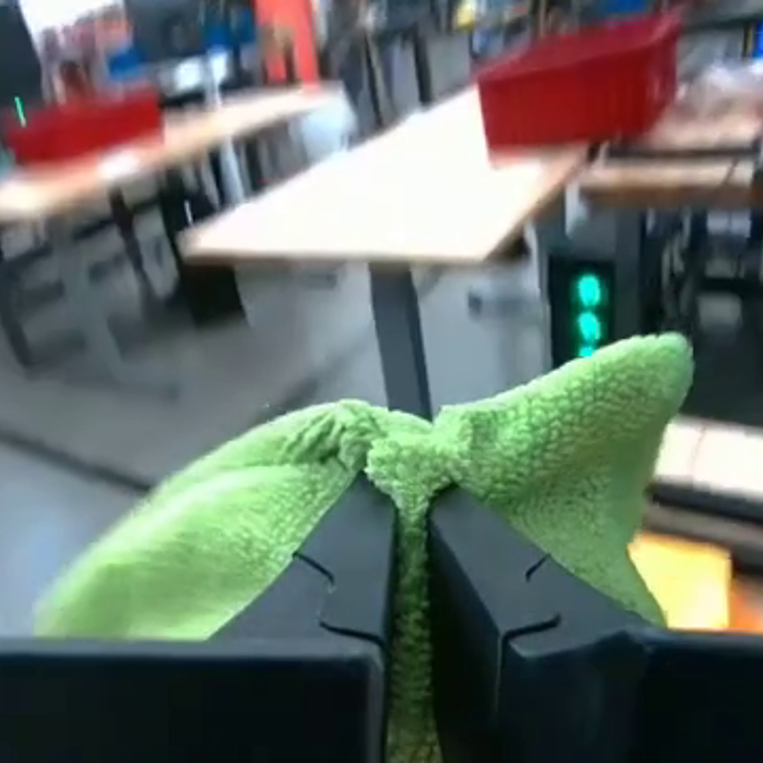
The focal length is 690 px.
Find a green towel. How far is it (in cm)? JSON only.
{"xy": [545, 448], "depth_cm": 10.8}
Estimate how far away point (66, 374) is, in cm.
326.2
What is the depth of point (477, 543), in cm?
7.8
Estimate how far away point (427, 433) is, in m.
0.107
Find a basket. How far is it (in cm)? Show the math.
Position in the image: (583, 87)
Edge pixels: (479, 99), (674, 71)
Span in the image = sqrt((674 - 479)**2 + (99 - 71)**2) = 197 px
Physical span ~ 49.3 cm
Distance from the camera = focal length * physical span / span in the image = 690 * 49.3 / 197 = 172.7 cm
